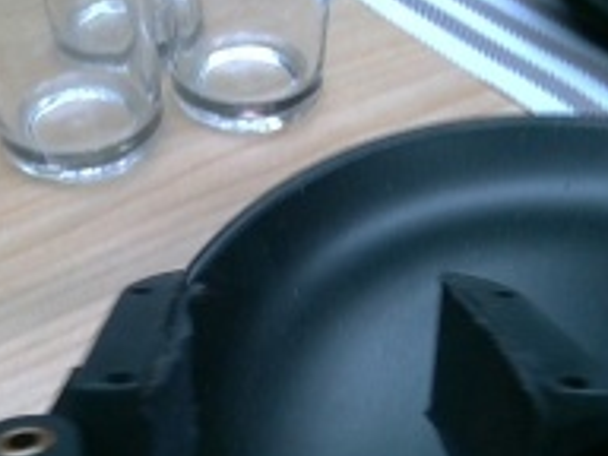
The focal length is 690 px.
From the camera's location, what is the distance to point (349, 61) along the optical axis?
0.290 m

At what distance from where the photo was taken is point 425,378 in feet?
0.547

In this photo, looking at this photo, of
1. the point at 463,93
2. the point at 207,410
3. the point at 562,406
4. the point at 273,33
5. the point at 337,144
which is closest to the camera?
the point at 562,406

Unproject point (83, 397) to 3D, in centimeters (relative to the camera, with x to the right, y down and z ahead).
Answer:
(-2.3, 1.8, 6.9)

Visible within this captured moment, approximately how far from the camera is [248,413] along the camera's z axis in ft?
0.481

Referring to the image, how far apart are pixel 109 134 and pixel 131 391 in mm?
165

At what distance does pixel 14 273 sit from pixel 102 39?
0.241 feet

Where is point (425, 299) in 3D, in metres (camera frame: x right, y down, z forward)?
(0.031, 0.019, 0.178)

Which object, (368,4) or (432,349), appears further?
(368,4)

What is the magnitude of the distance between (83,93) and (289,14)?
7.0 cm

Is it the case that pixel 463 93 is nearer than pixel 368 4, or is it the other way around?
pixel 463 93

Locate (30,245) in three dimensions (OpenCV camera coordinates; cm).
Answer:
(-8.4, 0.5, 20.6)

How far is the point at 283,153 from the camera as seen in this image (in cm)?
24.4

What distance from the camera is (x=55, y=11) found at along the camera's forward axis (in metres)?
0.188

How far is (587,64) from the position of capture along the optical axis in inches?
11.57

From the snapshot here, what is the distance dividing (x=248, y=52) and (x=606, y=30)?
17.2 cm

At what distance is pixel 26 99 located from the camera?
0.677ft

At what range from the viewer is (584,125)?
19.9 cm

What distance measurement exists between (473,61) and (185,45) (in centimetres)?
12.4

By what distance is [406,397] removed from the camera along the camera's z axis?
0.163 meters

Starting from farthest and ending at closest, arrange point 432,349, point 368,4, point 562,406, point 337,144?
point 368,4
point 337,144
point 432,349
point 562,406

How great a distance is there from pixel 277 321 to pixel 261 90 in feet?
0.346
